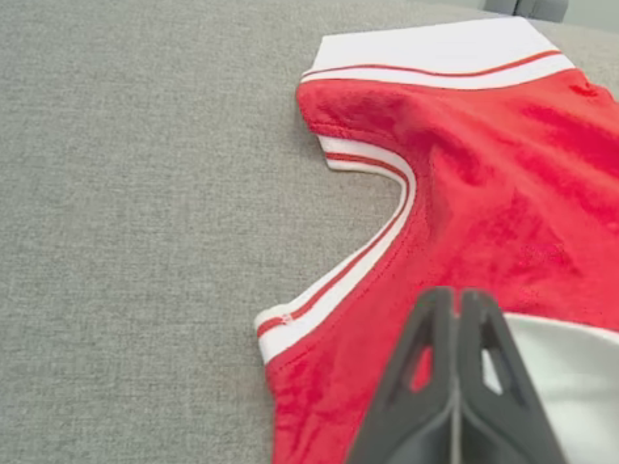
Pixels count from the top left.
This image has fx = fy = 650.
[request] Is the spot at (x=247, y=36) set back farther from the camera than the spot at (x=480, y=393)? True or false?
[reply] true
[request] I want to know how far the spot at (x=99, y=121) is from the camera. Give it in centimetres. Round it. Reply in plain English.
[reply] About 32 centimetres from the camera.
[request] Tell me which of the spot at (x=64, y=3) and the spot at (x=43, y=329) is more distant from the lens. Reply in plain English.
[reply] The spot at (x=64, y=3) is farther.
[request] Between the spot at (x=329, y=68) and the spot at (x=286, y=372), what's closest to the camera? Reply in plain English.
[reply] The spot at (x=286, y=372) sits closer.
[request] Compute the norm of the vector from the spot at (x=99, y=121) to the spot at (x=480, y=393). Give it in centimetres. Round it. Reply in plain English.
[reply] Just about 28 centimetres.
